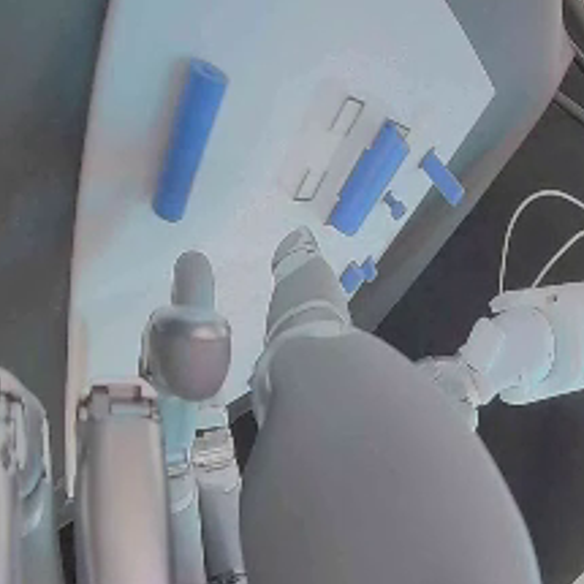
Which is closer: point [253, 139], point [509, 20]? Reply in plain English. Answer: Should be point [253, 139].
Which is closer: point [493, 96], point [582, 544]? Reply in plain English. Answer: Should be point [493, 96].
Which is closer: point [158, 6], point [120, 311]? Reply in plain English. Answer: Should be point [158, 6].
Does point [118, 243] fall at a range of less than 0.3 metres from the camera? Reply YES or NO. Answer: YES.
